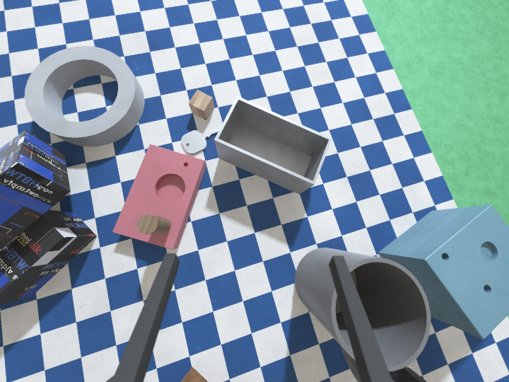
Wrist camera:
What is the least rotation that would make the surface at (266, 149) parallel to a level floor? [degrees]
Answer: 0 deg
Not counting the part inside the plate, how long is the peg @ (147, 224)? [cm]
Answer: 3.7 cm
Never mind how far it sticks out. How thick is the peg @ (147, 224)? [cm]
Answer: 1.6 cm
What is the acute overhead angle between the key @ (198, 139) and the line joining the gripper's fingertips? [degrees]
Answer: 32 deg
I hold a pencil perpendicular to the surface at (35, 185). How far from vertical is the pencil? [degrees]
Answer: 54 deg
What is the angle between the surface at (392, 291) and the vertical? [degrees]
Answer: 0 deg
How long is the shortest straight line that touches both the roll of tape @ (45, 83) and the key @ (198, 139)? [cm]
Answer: 5.6 cm
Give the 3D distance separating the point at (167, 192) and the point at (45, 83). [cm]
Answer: 17.4 cm
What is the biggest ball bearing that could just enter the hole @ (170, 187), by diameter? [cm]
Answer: 3.1 cm
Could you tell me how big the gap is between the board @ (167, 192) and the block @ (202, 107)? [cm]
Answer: 5.4 cm
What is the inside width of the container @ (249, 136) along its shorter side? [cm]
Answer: 4.7 cm
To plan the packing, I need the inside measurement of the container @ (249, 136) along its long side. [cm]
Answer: 9.9 cm
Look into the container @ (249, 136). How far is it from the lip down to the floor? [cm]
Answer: 4.9 cm
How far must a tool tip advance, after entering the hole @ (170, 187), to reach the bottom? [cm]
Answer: 1.0 cm
